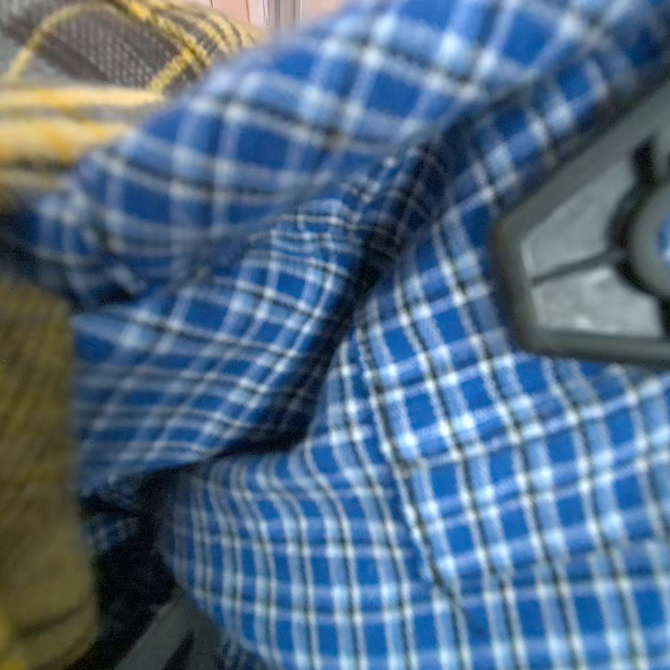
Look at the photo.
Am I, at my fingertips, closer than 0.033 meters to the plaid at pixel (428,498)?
No
